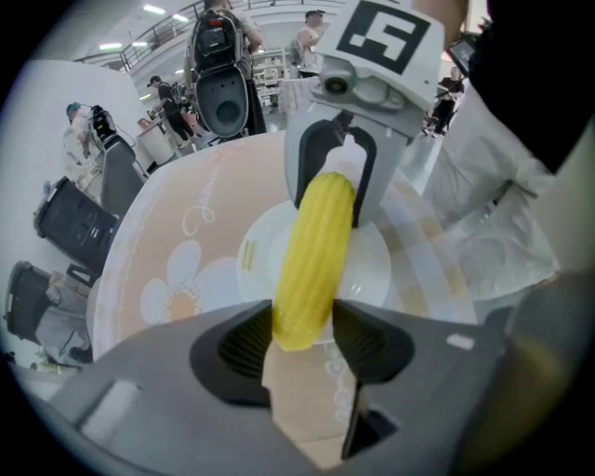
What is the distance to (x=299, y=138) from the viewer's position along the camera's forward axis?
12.1 cm

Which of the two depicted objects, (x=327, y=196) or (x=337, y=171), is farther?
(x=337, y=171)

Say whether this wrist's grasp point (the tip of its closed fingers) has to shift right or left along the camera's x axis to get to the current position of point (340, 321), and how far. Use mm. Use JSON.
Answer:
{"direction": "right", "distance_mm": 27}

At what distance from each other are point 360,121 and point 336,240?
105 millimetres

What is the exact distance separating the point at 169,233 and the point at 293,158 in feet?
0.70

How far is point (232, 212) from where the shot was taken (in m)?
0.18

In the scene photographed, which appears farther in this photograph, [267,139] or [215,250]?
[267,139]

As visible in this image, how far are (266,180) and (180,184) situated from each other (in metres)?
0.20

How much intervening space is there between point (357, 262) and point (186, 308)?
7.50 inches

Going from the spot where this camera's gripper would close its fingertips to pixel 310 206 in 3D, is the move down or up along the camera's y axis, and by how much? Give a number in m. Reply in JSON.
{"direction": "up", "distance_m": 0.075}

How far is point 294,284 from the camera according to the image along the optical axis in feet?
0.33

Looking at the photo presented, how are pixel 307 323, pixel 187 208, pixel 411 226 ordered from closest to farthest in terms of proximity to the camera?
1. pixel 307 323
2. pixel 411 226
3. pixel 187 208

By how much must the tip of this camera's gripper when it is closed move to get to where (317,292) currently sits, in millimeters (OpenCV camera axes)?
(6, -9, -13)

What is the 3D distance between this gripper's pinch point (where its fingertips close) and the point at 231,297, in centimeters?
7.7

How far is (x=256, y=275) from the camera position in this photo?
0.421 feet

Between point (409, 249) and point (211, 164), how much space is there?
1.263ft

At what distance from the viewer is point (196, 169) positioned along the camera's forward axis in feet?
0.85

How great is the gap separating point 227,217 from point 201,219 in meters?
0.04

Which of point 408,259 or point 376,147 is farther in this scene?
point 408,259

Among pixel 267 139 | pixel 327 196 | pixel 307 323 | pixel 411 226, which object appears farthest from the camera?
pixel 267 139

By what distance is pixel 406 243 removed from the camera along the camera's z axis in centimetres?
14.0

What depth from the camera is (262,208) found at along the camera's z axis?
182 millimetres

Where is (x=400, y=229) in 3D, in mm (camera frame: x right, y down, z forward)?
(125, -4, 150)

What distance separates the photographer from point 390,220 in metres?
0.16

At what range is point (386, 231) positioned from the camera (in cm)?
15.0

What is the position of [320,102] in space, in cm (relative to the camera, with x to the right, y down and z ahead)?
(2.0, -12.0, 10.1)

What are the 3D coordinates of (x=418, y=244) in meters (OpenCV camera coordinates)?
(0.144, 0.015, 0.137)
